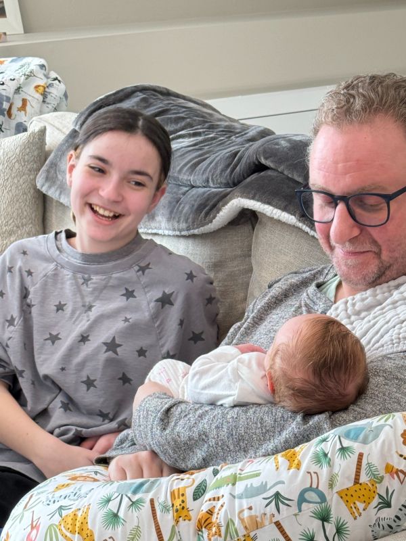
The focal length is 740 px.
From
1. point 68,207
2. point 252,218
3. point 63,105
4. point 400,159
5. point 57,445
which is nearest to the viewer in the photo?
point 400,159

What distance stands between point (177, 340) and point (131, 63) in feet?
8.43

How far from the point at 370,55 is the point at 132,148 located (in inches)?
118

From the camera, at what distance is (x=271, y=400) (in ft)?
3.78

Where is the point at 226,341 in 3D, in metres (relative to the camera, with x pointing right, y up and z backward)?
(0.05, -0.15, -1.55)

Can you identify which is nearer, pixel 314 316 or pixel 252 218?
pixel 314 316

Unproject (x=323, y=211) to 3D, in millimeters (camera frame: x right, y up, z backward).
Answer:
(218, 107, -1344)

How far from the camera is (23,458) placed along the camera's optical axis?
161 centimetres

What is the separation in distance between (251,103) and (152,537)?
3.32m

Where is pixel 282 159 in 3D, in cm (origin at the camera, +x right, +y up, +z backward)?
(19, 27, -178)

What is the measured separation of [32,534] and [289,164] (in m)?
1.06

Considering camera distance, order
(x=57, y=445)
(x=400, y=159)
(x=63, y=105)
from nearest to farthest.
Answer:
(x=400, y=159), (x=57, y=445), (x=63, y=105)

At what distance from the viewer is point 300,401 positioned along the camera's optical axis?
1.08m

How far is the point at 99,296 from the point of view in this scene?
1.68 metres

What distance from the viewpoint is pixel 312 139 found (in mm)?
1442

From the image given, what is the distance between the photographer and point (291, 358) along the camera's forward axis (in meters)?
1.11

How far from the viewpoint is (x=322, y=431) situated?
1036mm

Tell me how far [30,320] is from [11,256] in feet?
0.57

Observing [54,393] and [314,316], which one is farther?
[54,393]

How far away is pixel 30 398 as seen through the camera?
5.41ft

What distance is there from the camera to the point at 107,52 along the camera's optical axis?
3.80m

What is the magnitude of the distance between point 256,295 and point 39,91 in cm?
175

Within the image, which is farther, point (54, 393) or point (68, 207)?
point (68, 207)
